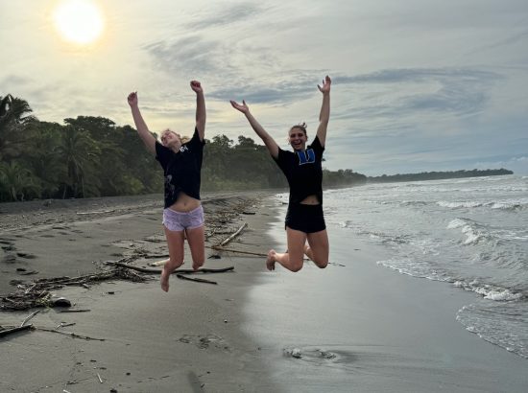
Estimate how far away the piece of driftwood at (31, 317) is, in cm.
550.4
